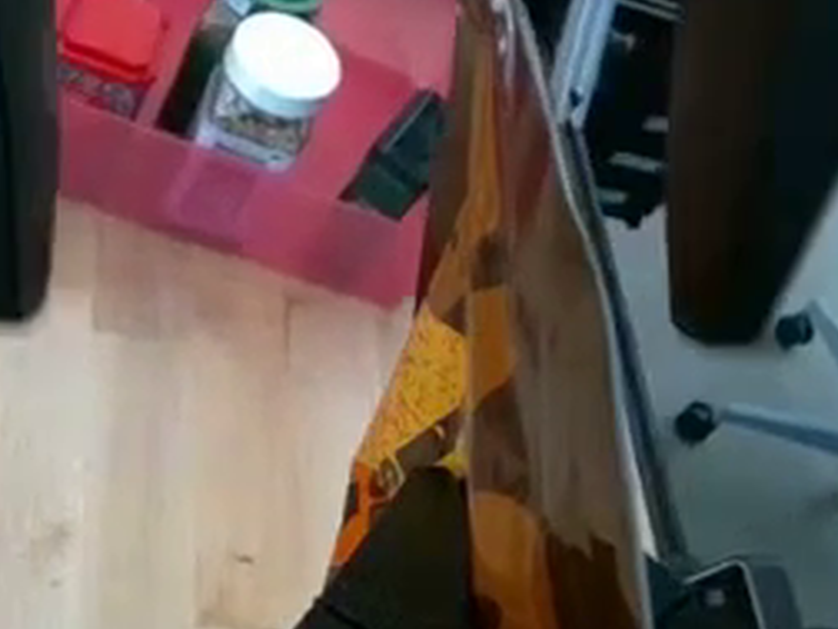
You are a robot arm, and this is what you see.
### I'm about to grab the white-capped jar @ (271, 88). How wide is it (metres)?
0.041 metres

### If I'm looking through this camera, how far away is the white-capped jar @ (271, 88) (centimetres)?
41.9 centimetres

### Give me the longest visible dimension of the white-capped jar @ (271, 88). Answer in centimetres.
6.0 centimetres

